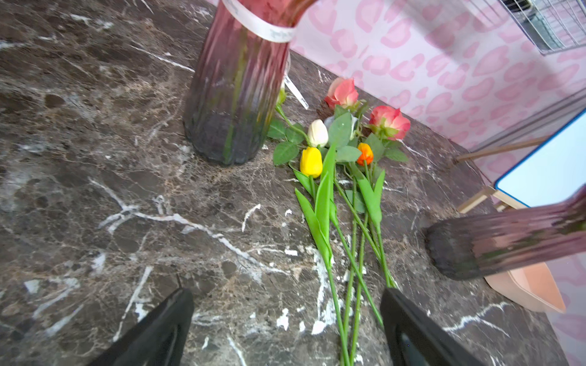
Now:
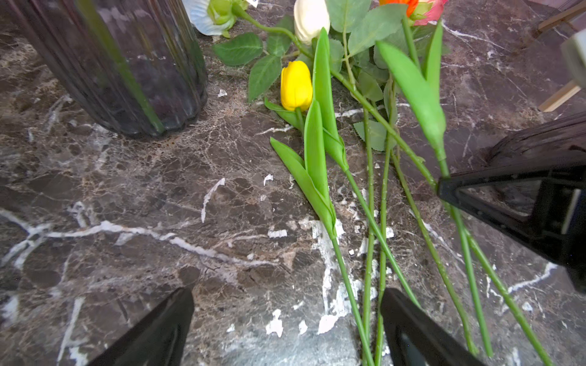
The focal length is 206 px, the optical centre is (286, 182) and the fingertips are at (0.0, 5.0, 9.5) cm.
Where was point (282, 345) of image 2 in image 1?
[287, 337]
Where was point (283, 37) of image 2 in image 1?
[298, 134]
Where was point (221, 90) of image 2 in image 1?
[264, 145]
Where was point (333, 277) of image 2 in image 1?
[325, 293]
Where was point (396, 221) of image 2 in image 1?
[368, 263]
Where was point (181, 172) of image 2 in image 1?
[232, 193]
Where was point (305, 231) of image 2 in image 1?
[309, 255]
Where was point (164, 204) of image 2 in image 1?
[218, 212]
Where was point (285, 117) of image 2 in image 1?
[300, 179]
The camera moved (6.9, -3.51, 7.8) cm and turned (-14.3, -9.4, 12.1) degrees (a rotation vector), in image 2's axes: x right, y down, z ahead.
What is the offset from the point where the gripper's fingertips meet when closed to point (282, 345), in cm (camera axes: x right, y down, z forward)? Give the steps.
Match in image 1: (287, 337)
Lens distortion: small
Without the rotation = (287, 337) rotated by (14.3, 9.4, -12.1) degrees = (343, 264)
Parallax in y = 264 - 345 = -81 px
Pixels from centre = 264 - 182 = 82 px
Depth = (focal length × move down - pixels from centre × move ahead) / parallax = (206 × (-3.51) - 82 × 7.8) / (-81) = (-723.06 - 639.6) / (-81) = -1362.66 / (-81) = 16.8 cm
Right of the camera ≈ -0.3 cm
Down from the camera ≈ 12.5 cm
From the fingertips = (right, down, depth) - fingertips = (-0.3, 12.5, 16.8) - (0.0, 5.0, 9.5) = (-0.3, 7.5, 7.3) cm
Is that point where the fingertips would close? no
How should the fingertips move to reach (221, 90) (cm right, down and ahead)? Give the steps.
Match in image 1: (264, 145)
Lens distortion: small
Without the rotation = (264, 145) rotated by (14.3, 9.4, -12.1) degrees = (284, 91)
Parallax in x = 284 - 221 = 63 px
Pixels from centre = 284 - 286 = -2 px
Depth = (focal length × move right - pixels from centre × move ahead) / parallax = (206 × 6.9 - (-2) × 7.8) / 63 = (1421.4 - (-15.6)) / 63 = 1437 / 63 = 22.8 cm
Right of the camera ≈ -7.3 cm
Down from the camera ≈ -9.6 cm
From the fingertips = (right, down, depth) - fingertips = (-7.3, -9.6, 22.8) - (0.0, 5.0, 9.5) = (-7.3, -14.6, 13.3) cm
Is that point where the fingertips would close? no
